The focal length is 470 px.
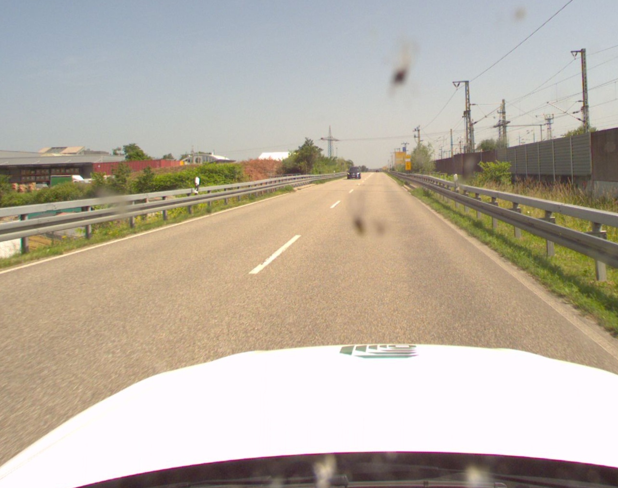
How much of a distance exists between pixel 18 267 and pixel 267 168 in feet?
171

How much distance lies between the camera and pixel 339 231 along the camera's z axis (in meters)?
11.7

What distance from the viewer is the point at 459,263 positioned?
7.40 meters

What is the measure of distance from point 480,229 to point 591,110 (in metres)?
44.2

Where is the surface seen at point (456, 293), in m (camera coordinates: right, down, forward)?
(1.82, 0.59, 5.71)

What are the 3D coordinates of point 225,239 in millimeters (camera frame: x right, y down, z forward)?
(-1778, -139, 10928)

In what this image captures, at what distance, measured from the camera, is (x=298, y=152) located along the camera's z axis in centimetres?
5620

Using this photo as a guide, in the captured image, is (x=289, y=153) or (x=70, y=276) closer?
(x=70, y=276)

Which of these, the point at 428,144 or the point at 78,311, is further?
the point at 428,144

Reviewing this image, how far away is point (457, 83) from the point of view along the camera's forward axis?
46.0 metres

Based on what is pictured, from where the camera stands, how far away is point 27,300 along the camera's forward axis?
6.28 m

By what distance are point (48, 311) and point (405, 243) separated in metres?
6.20

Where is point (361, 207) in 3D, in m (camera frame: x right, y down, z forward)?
(2.20, -1.45, 18.88)

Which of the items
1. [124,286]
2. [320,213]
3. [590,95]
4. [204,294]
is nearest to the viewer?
[204,294]

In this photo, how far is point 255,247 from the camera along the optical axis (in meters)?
9.74

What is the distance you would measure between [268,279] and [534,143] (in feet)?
87.2

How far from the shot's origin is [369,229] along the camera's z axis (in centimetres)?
1197

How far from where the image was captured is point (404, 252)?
28.6ft

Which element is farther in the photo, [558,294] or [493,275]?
[493,275]

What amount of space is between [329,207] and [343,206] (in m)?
1.02

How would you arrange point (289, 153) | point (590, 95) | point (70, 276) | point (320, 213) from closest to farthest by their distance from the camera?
point (70, 276)
point (320, 213)
point (590, 95)
point (289, 153)

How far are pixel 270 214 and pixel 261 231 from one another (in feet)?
15.1

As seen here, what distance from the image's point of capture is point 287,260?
27.0 ft
